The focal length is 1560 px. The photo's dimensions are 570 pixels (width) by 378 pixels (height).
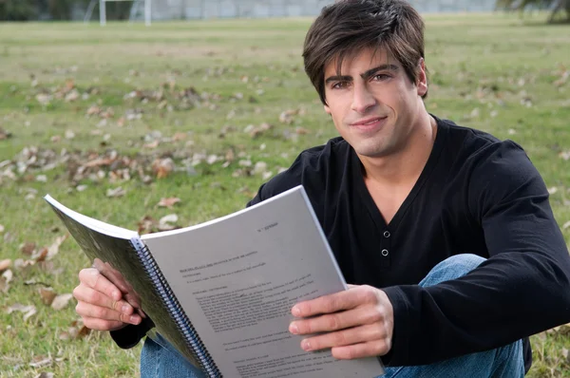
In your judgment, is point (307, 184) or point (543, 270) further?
point (307, 184)

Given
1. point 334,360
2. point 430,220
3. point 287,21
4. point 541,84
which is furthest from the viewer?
point 287,21

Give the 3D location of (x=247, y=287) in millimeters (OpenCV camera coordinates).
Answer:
(-71, 186, 2954)

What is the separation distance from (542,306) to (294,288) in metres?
0.55

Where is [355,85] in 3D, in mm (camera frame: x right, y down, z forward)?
(180, -262, 3984)

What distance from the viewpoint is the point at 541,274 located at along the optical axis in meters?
3.13

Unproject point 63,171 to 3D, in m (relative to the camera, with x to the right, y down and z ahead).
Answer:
(-1.55, -0.12, 10.92)

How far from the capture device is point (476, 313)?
120 inches

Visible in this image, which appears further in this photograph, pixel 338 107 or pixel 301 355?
pixel 338 107

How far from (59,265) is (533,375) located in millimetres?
2893

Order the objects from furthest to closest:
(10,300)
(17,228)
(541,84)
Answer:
(541,84) → (17,228) → (10,300)

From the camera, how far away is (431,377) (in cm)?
343

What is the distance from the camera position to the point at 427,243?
3.94 metres

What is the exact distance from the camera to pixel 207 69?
21201 mm

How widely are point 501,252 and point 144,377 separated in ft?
3.40

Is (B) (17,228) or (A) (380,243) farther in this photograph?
(B) (17,228)

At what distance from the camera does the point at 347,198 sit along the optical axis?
4.22 m

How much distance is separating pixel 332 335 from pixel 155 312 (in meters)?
0.51

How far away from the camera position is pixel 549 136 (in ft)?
40.3

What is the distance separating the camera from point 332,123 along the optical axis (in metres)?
13.7

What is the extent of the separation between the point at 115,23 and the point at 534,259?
169 ft

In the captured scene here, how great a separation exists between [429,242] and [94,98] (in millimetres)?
13080

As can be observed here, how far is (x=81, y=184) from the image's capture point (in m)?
10.3
